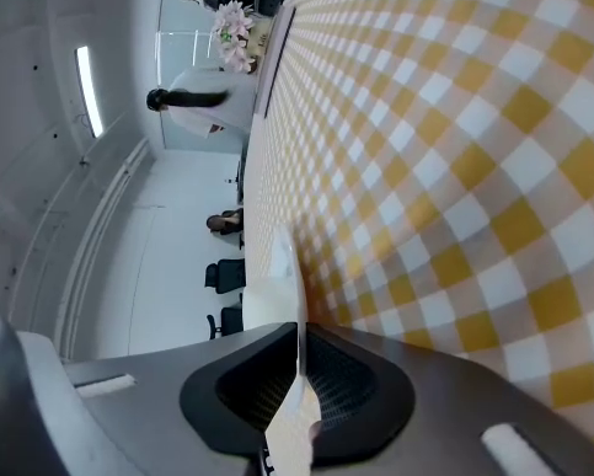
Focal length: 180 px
| camera range to the spot at pixel (375,269) (mm) | 88 |
| camera range to the spot at pixel (193,253) (mm) | 2395 |
| the spot at pixel (236,247) ↔ the spot at pixel (375,269) distance (mm) | 2692 |
| farthest of the spot at pixel (236,247) and the spot at pixel (348,226) | spot at pixel (236,247) |
| the spot at pixel (148,256) or the spot at pixel (344,78) farther away | spot at pixel (148,256) |
| the spot at pixel (348,226) / the spot at pixel (306,247) distance (mm) | 60 |
